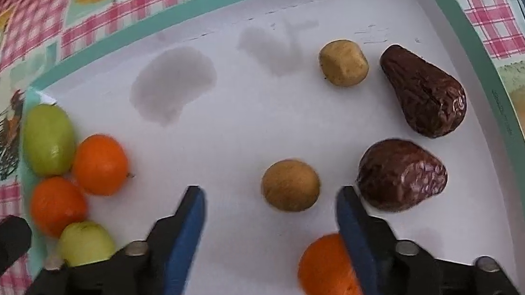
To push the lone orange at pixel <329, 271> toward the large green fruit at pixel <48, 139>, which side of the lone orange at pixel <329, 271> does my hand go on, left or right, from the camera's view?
Right
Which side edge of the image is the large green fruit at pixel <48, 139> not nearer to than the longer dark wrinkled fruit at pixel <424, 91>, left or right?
Right
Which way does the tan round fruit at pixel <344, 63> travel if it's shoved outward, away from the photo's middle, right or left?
Right
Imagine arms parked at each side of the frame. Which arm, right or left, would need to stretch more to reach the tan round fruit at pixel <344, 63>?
Left
